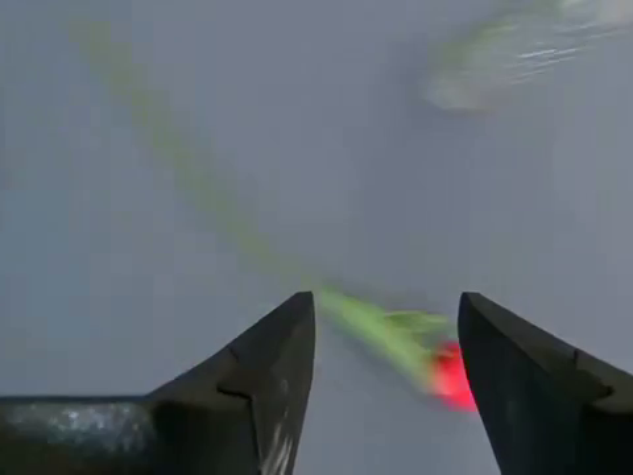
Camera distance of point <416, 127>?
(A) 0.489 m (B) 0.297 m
(B) 0.297 m
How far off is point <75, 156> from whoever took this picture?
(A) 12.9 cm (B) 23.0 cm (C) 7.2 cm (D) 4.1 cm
(B) 23.0 cm
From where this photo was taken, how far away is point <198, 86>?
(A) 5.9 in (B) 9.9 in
(B) 9.9 in
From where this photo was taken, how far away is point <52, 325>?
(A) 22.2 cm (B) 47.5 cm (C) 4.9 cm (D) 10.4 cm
(A) 22.2 cm
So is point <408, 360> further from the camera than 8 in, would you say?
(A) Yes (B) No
(A) Yes
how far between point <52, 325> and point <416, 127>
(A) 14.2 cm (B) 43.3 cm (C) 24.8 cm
(C) 24.8 cm
